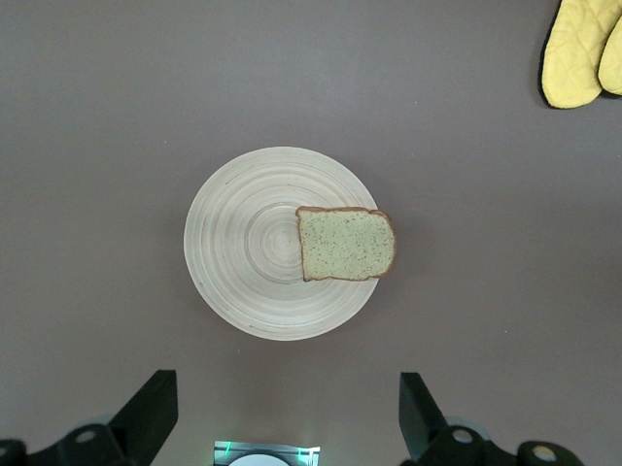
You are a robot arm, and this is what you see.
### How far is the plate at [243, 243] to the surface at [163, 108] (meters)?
The vector from the plate at [243, 243] to the surface at [163, 108] has a length of 0.228 meters.

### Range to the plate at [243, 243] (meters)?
Measured from the camera, the plate at [243, 243] is 0.584 meters away.

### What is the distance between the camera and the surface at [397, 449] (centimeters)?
The depth of the surface at [397, 449] is 70.2 centimeters.

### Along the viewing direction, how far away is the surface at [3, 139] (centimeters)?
The range from the camera to the surface at [3, 139] is 54.8 centimeters.

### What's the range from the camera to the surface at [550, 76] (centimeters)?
In this image, the depth of the surface at [550, 76] is roughly 52.3 centimeters.

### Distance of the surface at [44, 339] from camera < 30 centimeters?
No

